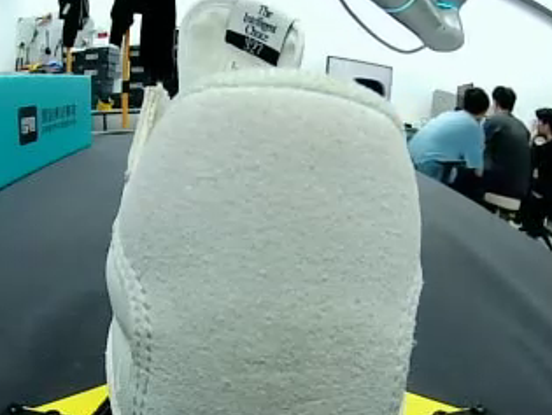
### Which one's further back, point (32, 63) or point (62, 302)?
Point (32, 63)

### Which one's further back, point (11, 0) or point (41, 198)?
Point (11, 0)

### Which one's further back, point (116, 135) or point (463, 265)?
Point (116, 135)

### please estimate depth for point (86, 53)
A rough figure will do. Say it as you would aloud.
Two thousand four hundred seventy-two millimetres

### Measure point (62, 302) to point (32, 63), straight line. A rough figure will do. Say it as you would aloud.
Three thousand seven hundred fifty-seven millimetres

